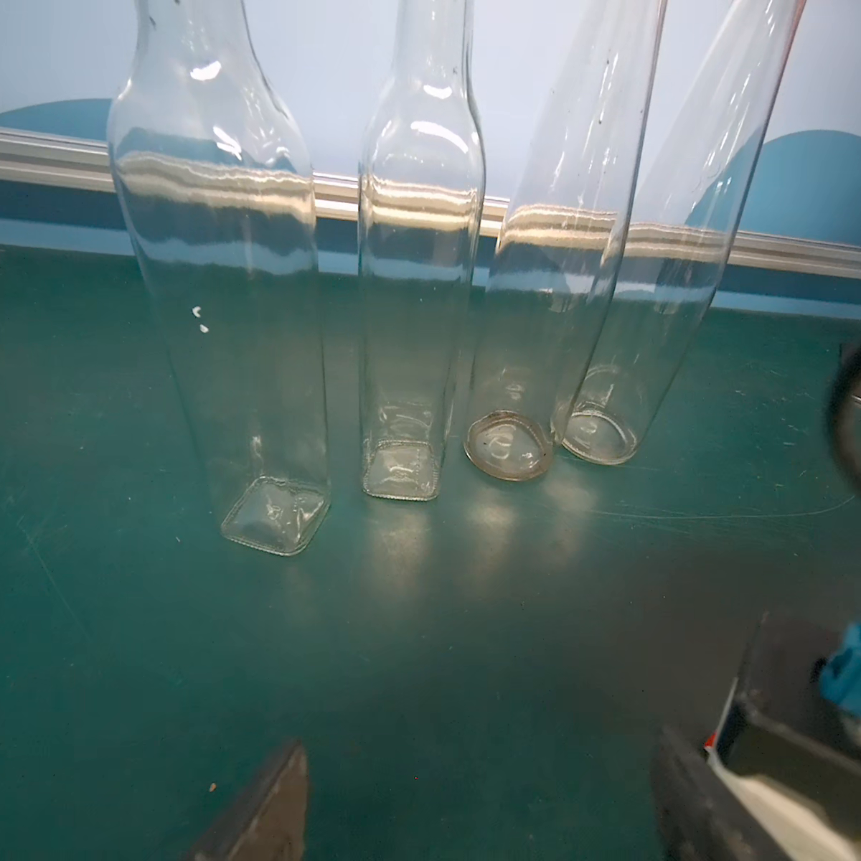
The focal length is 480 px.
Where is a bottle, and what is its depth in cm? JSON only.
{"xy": [207, 148], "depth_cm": 15.0}
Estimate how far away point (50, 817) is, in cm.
18.1
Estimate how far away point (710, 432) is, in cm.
43.1
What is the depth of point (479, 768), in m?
0.217
